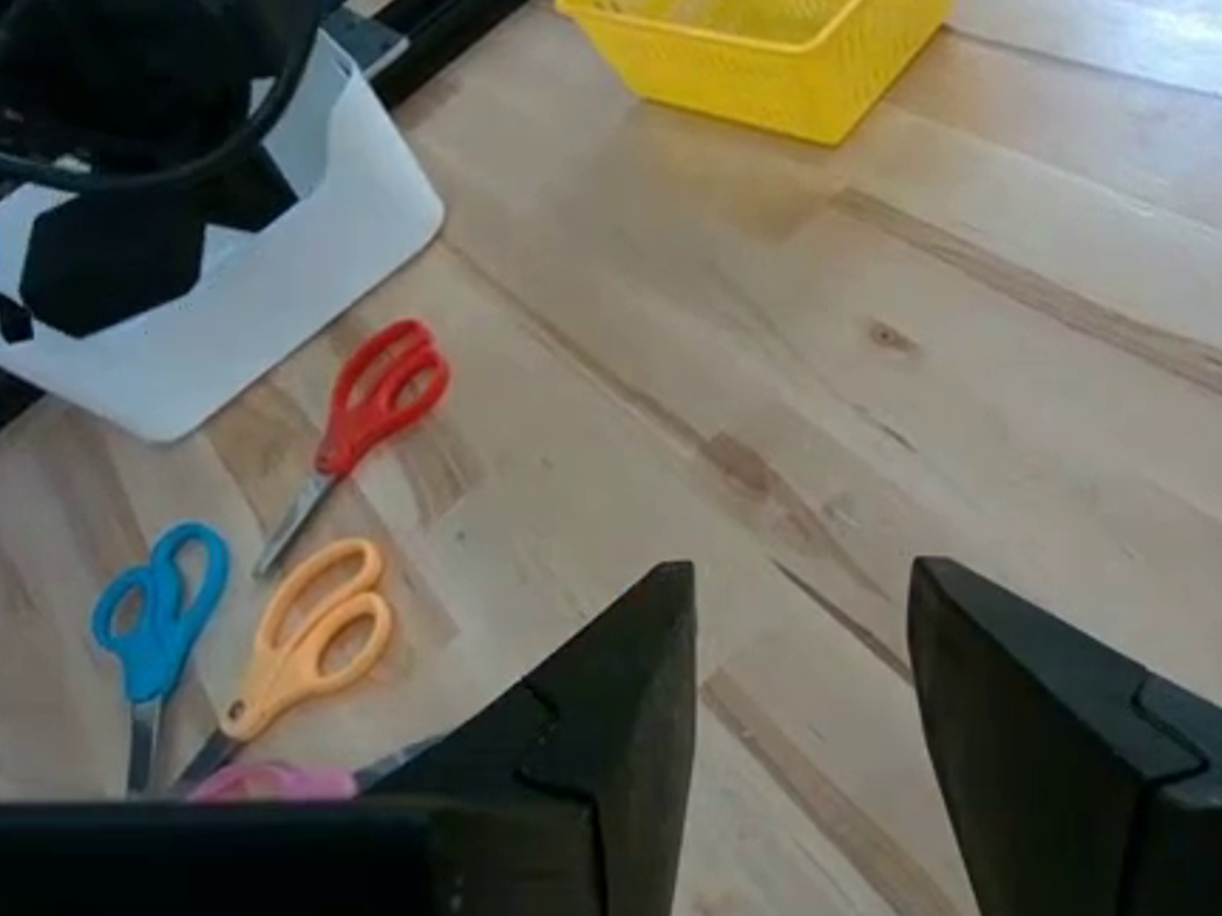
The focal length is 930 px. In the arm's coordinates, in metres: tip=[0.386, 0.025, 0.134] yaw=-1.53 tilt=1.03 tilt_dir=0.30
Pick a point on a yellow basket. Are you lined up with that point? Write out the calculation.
Yellow basket: pixel (747, 43)
Where the gripper would land if lowered vertically: (1020, 857)
Offset right in the picture ~ -0.043 m
Offset up in the picture ~ 0.281 m
Picture right, in the arm's axes = (cos(yaw), sin(yaw)) = (cos(-1.53), sin(-1.53)) = (0.041, -0.999)
Picture up, in the arm's axes = (-sin(yaw), cos(yaw)) = (0.999, 0.041)
Move = offset right * picture right + offset up * picture up = -0.043 * (0.041, -0.999) + 0.281 * (0.999, 0.041) = (0.279, 0.054) m
Goal = tip + move = (0.386, 0.025) + (0.279, 0.054) = (0.665, 0.079) m
Distance to move = sqrt(0.279**2 + 0.054**2) = 0.284 m
Lined up (within 0.02 m)? 0.284 >= 0.02, so no
